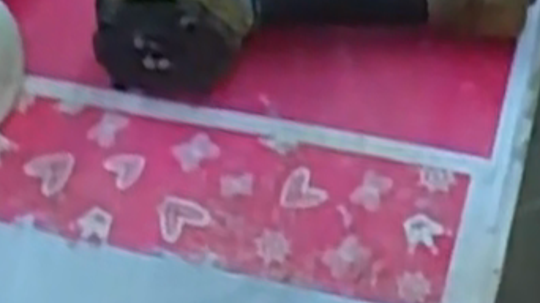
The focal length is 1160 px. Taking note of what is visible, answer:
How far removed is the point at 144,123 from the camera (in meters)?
0.527

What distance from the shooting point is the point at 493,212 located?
0.482m

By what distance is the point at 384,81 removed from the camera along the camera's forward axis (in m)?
0.524

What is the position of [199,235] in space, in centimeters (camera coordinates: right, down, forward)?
(-3.0, 3.6, 49.0)

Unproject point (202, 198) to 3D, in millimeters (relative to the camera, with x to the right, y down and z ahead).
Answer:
(-29, 20, 501)

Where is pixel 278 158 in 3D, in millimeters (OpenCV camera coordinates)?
(4, 3, 506)

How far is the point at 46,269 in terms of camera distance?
18.52 inches

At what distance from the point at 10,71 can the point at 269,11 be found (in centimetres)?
12.2

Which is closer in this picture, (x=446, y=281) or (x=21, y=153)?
(x=446, y=281)

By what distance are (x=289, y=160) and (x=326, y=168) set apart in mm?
16

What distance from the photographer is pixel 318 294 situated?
0.458 metres

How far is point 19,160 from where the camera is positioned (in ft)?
1.723

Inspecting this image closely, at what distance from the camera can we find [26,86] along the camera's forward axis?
54.5 centimetres

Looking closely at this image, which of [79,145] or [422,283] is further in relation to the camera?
[79,145]

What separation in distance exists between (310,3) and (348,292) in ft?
0.451

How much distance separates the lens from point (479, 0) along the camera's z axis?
0.510 meters

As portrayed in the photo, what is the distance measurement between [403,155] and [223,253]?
0.091 m

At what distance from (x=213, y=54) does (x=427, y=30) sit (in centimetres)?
10.0

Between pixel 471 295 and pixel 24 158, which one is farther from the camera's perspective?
pixel 24 158

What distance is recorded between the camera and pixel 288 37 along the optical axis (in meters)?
0.531

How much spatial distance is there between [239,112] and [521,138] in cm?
12.6
